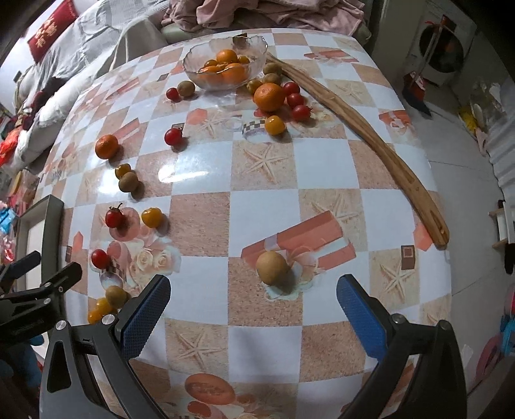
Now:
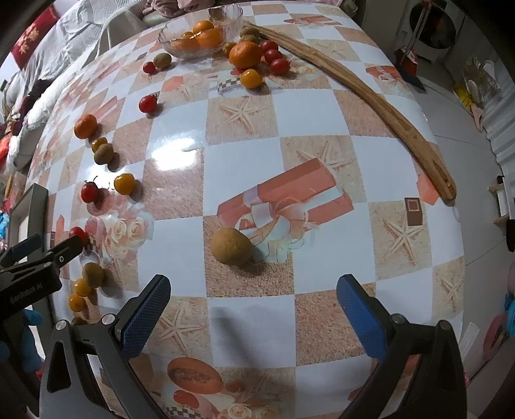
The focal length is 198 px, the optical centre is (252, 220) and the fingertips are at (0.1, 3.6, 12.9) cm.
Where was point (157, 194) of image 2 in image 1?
[184, 231]
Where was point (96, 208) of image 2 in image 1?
[120, 234]
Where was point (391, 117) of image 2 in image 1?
[397, 169]
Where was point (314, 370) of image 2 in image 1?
[314, 386]
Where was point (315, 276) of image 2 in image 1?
[320, 311]
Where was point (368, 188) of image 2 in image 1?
[370, 239]
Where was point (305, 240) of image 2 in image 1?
[314, 282]
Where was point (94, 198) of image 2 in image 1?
[118, 224]
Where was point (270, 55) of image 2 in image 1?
[293, 99]
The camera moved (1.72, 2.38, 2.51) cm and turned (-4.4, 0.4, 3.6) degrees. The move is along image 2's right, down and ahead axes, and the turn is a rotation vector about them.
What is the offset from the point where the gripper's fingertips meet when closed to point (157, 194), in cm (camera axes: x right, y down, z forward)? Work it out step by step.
In image 1: (184, 231)
Lens distortion: too large to triangulate
Depth ≈ 16.1 cm
Right of the camera ≈ -8.5 cm
Down from the camera ≈ -2.2 cm
From the fingertips = (right, down, depth) − fingertips = (-8.5, -2.2, 16.1) − (0.1, 3.6, 12.9) = (-8.6, -5.8, 3.2) cm
Between the fingers? no
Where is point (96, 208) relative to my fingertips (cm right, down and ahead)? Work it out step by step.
In image 1: (120, 234)
Lens distortion: too large to triangulate
Depth ≈ 16.9 cm
Right of the camera ≈ -17.3 cm
Down from the camera ≈ -1.3 cm
From the fingertips = (right, down, depth) − fingertips = (-17.3, -1.3, 16.9) − (0.1, 3.6, 12.9) = (-17.4, -4.9, 4.0) cm
Between the fingers? no
